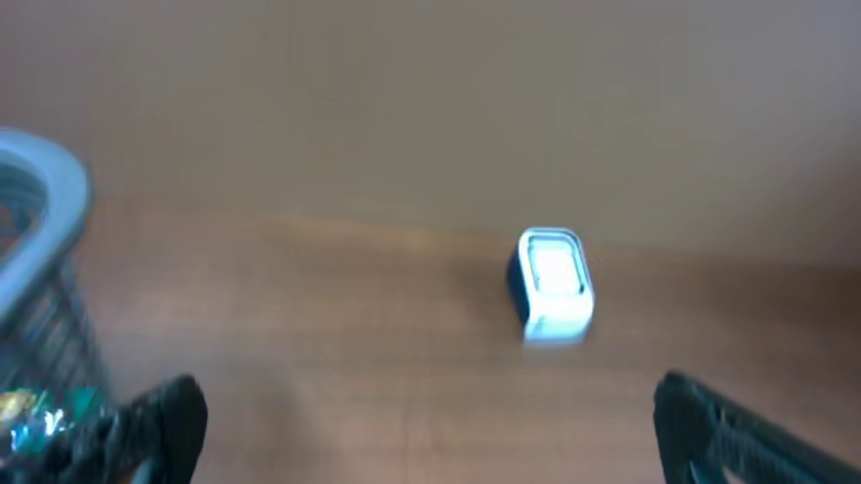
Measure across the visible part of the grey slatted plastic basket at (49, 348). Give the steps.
True size ~ 15.4 cm
Opposite edges: (54, 144), (54, 401)
Size in the image = 401 - 144 = 257 px
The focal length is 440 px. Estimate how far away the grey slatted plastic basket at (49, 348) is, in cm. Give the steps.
Distance = focal length * true size / size in the image = 440 * 15.4 / 257 = 26.4 cm
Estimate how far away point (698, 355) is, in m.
0.600
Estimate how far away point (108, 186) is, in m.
0.590
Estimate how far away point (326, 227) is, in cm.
64.6
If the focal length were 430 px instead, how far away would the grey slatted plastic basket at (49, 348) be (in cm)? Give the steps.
Distance = focal length * true size / size in the image = 430 * 15.4 / 257 = 25.8 cm
